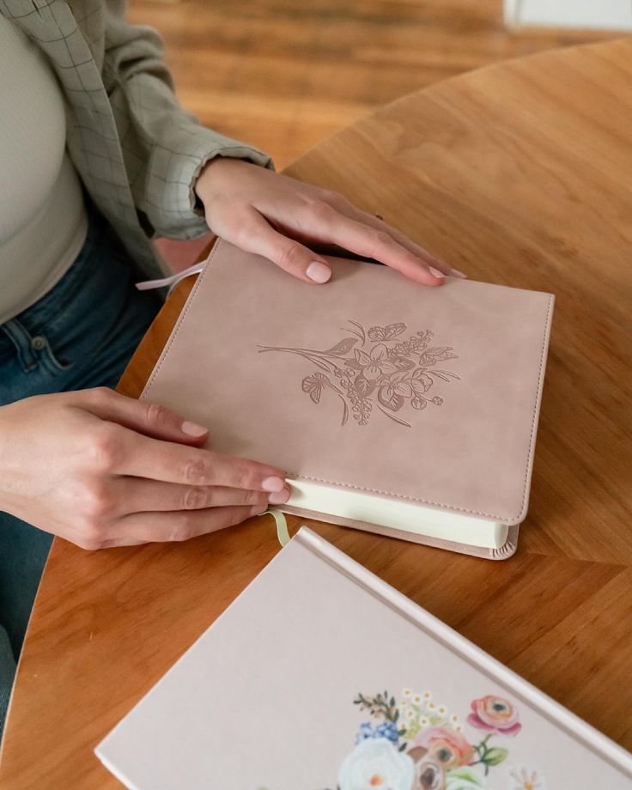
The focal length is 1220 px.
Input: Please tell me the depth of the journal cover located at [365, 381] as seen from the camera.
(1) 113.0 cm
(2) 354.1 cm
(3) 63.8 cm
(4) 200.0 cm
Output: 3
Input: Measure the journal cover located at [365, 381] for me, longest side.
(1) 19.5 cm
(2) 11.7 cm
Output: 1
